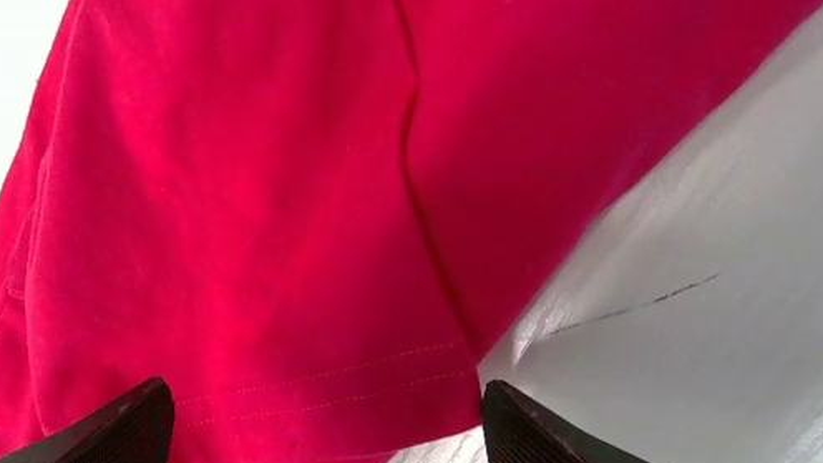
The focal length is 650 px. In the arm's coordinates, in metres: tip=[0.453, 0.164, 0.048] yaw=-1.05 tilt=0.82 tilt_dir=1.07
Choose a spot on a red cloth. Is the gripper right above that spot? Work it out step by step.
Red cloth: pixel (321, 141)
Going straight down, the gripper lands at: (357, 375)
Gap right in the picture ≈ -0.009 m
Gap up in the picture ≈ 0.056 m
Picture right, in the arm's axes = (cos(yaw), sin(yaw)) = (cos(-1.05), sin(-1.05)) = (0.498, -0.867)
Picture up, in the arm's axes = (-sin(yaw), cos(yaw)) = (0.867, 0.498)
Move = gap right × picture right + gap up × picture up = -0.009 × (0.498, -0.867) + 0.056 × (0.867, 0.498) = (0.044, 0.036) m
Goal = tip + move = (0.453, 0.164) + (0.044, 0.036) = (0.497, 0.200) m
Length of the move = √(0.044² + 0.036²) = 0.057 m
Lined up (within 0.02 m)? 0.057 ≥ 0.02, so no
